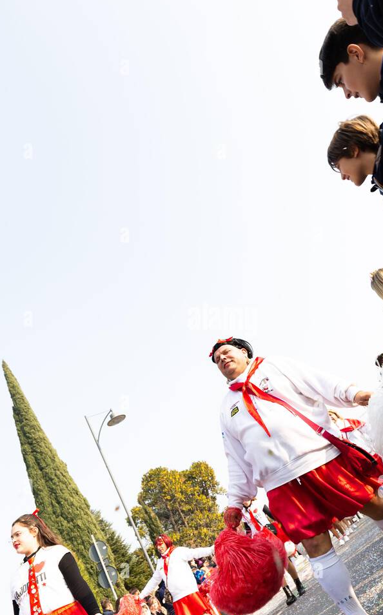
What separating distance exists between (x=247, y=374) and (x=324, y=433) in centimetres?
68

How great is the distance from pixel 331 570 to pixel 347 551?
238 inches

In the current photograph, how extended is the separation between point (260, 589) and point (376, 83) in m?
2.75

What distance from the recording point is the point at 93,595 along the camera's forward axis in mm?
3923

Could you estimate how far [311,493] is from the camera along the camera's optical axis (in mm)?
3134

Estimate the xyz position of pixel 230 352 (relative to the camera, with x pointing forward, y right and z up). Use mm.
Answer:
(3996, 287, -333)

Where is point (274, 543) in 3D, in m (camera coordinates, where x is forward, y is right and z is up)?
(3.30, 0.51, -1.46)

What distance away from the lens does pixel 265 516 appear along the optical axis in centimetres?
1233

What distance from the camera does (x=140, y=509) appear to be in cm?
5449

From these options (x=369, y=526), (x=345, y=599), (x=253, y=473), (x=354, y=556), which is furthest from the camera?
(x=369, y=526)

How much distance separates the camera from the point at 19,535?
4053mm

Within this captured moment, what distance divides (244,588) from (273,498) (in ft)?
1.76

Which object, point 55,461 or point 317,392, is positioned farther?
point 55,461

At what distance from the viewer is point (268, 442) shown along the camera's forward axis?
334cm

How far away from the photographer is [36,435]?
3637cm

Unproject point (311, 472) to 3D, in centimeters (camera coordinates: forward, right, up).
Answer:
(317, 71, -98)

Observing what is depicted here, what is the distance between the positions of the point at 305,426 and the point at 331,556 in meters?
0.77

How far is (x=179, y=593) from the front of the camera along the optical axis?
904 cm

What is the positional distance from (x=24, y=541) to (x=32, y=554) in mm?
114

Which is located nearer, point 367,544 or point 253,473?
point 253,473

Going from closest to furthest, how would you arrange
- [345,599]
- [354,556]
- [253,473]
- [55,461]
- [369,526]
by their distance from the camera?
[345,599], [253,473], [354,556], [369,526], [55,461]

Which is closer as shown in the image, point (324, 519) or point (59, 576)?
point (324, 519)

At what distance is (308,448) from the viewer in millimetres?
3241
